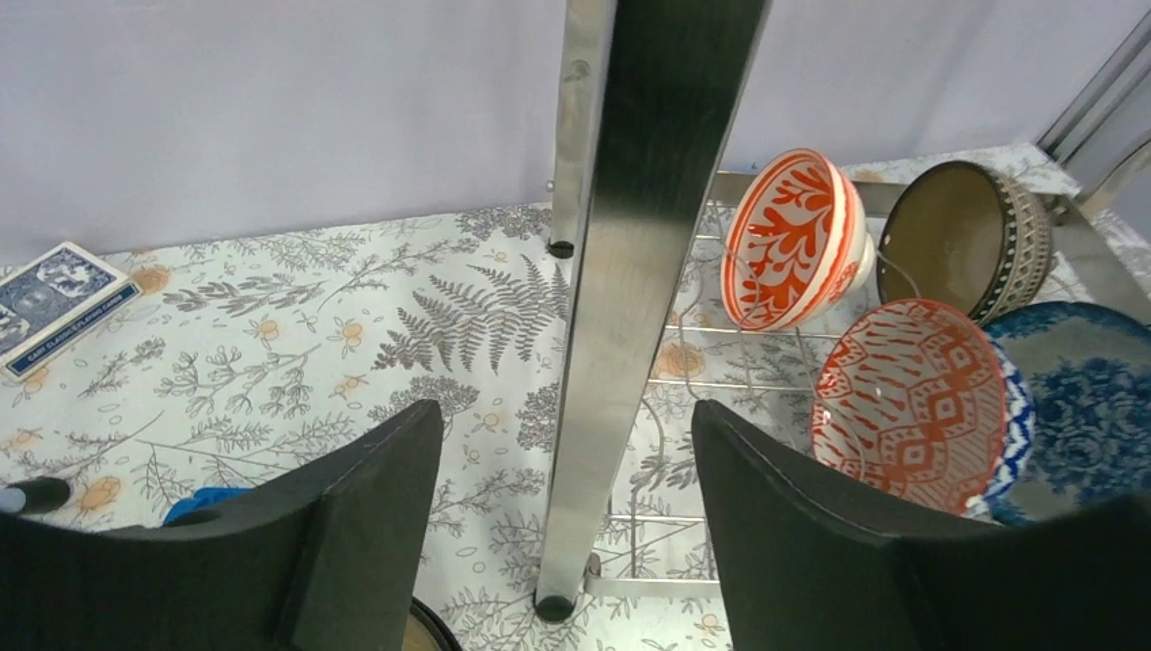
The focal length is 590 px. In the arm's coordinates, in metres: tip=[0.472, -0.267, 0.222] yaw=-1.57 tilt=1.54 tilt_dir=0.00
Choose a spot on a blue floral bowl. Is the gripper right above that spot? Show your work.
Blue floral bowl: pixel (1077, 345)
Spot straight below the gripper: (569, 405)
Error right in the image ≈ 0.274 m
Error up in the image ≈ 0.108 m
Image right, in the arm's axes = (cos(yaw), sin(yaw)) = (cos(-1.57), sin(-1.57)) = (0.001, -1.000)
Image up, in the arm's axes = (-sin(yaw), cos(yaw)) = (1.000, 0.001)
Move = error right · image right + error up · image up = 0.274 · (0.001, -1.000) + 0.108 · (1.000, 0.001) = (0.108, -0.274) m
Target = tip + move = (0.472, -0.267) + (0.108, -0.274) = (0.580, -0.541) m
Distance to move = √(0.108² + (-0.274)²) = 0.295 m
Lined up (within 0.02 m)? 0.295 ≥ 0.02, so no
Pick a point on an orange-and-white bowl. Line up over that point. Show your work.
Orange-and-white bowl: pixel (801, 247)
Spot straight below the gripper: (569, 405)
Error right in the image ≈ 0.149 m
Error up in the image ≈ 0.189 m
Image right, in the arm's axes = (cos(yaw), sin(yaw)) = (cos(-1.57), sin(-1.57)) = (0.001, -1.000)
Image up, in the arm's axes = (-sin(yaw), cos(yaw)) = (1.000, 0.001)
Move = error right · image right + error up · image up = 0.149 · (0.001, -1.000) + 0.189 · (1.000, 0.001) = (0.189, -0.149) m
Target = tip + move = (0.472, -0.267) + (0.189, -0.149) = (0.661, -0.416) m
Distance to move = √(0.189² + (-0.149)²) = 0.241 m
Lined up before moving (within 0.02 m)? 0.241 ≥ 0.02, so no
